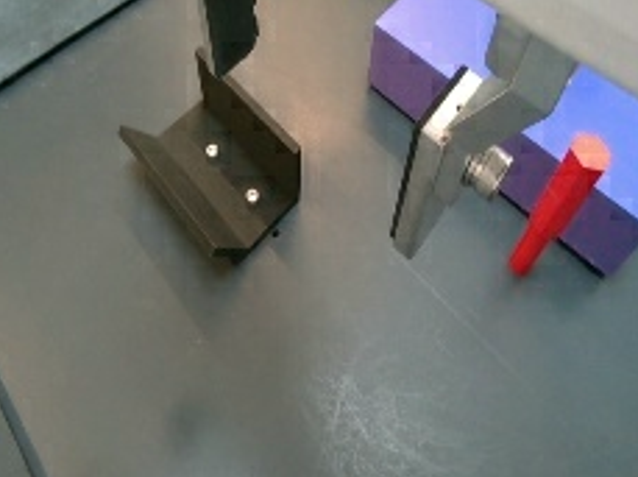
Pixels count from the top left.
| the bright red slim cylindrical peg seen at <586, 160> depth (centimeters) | 24.7 |
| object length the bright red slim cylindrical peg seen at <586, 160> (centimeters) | 9.7 |
